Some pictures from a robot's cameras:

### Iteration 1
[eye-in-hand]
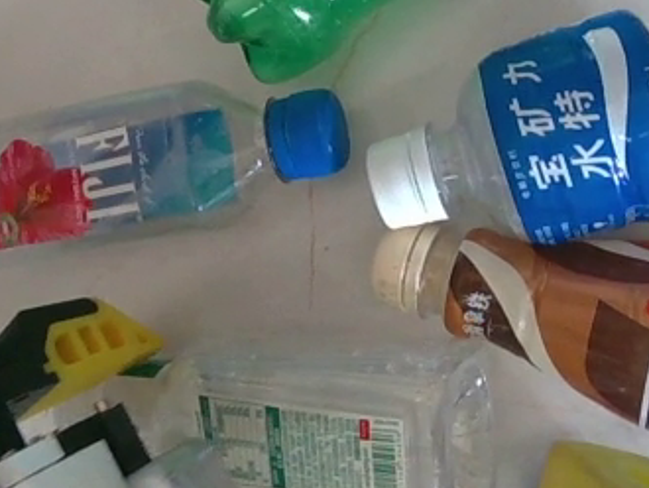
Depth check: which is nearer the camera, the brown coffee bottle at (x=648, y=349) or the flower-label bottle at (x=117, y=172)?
the brown coffee bottle

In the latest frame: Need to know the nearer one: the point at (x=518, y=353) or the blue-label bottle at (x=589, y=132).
the blue-label bottle at (x=589, y=132)


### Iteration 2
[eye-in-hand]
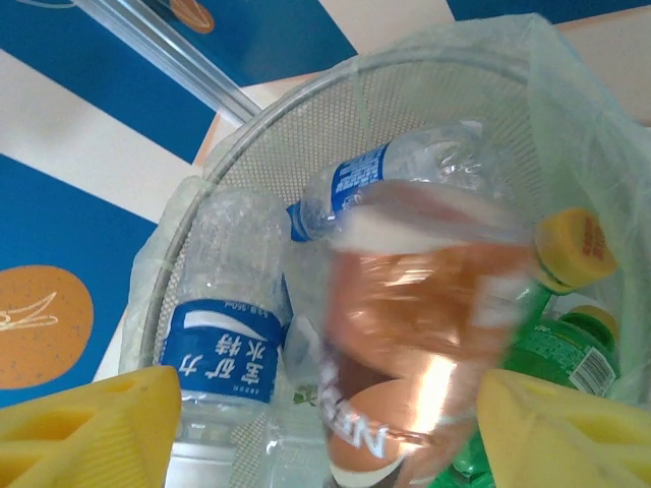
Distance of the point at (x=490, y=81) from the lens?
around 167mm

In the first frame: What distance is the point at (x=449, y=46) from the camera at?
around 287mm

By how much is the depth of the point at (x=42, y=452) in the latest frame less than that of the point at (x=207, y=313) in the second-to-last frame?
260mm

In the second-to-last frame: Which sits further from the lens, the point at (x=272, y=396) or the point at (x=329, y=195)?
the point at (x=329, y=195)

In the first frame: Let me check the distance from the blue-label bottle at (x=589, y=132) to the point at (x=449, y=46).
around 87mm

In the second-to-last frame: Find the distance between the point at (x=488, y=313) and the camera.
around 250mm

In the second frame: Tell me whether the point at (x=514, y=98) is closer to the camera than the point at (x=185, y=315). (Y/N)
Y

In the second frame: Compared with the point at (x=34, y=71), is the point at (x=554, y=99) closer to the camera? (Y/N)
Y

